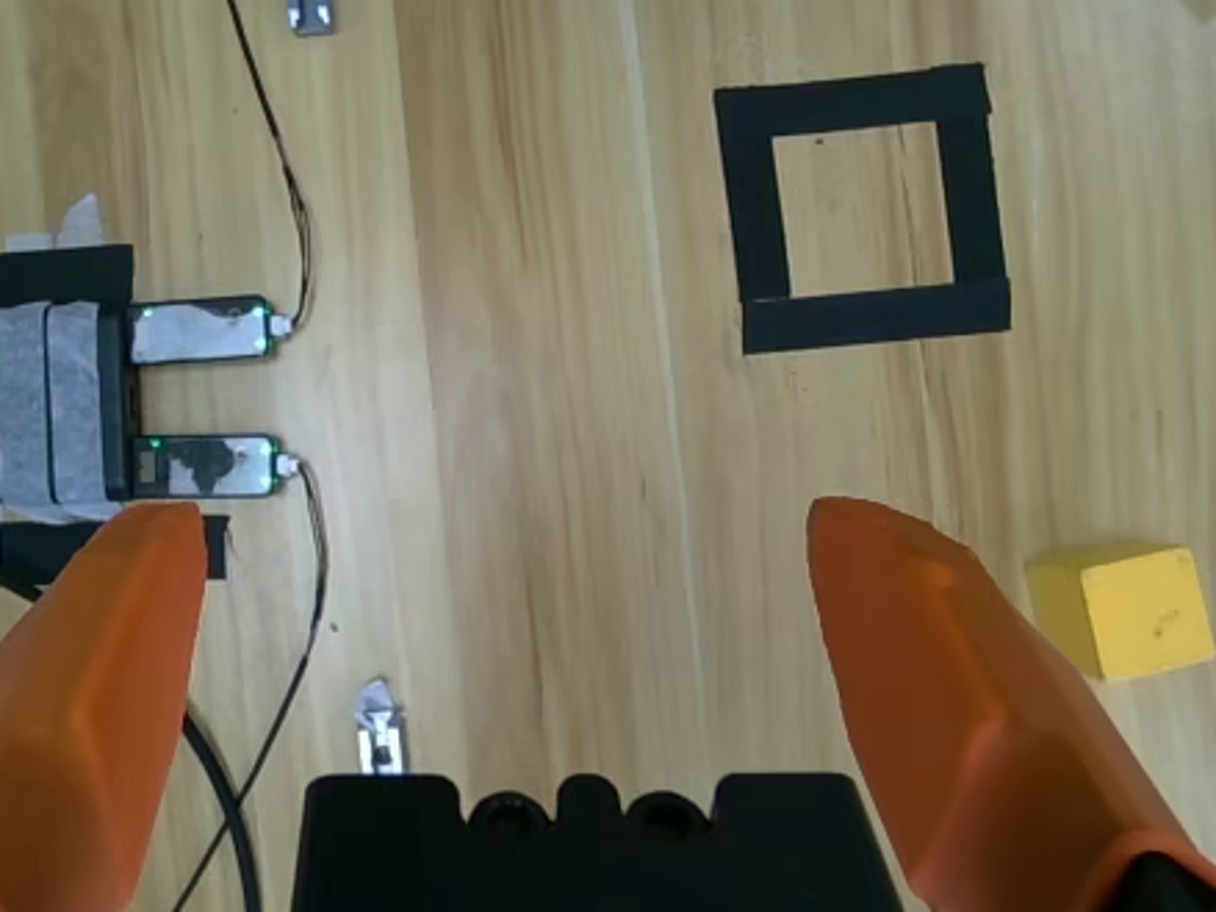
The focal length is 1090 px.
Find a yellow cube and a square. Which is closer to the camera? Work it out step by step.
Yellow cube: at (1125, 611), depth ≈ 37.0 cm
Square: at (865, 309), depth ≈ 41.1 cm
Depths: 37.0 < 41.1
Closer: yellow cube
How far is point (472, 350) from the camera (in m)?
0.414
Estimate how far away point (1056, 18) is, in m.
0.410
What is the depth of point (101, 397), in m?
0.398
